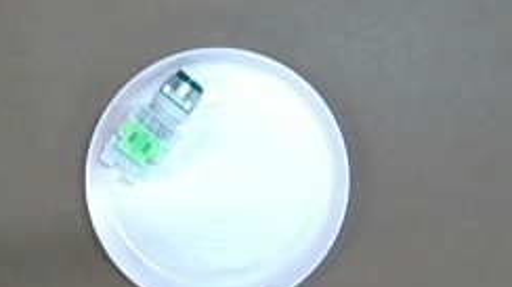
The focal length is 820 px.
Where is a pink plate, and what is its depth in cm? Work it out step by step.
Pixel: (244, 214)
Opposite edges: (84, 181), (349, 181)
Size in pixels = 349 - 84 = 265 px
Real size ≈ 18.6 cm
Depth = focal length × real size / size in pixels = 820 × 18.6 / 265 = 57.6 cm
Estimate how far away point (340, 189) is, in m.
0.57
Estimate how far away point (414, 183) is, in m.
0.58
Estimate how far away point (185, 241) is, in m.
0.59
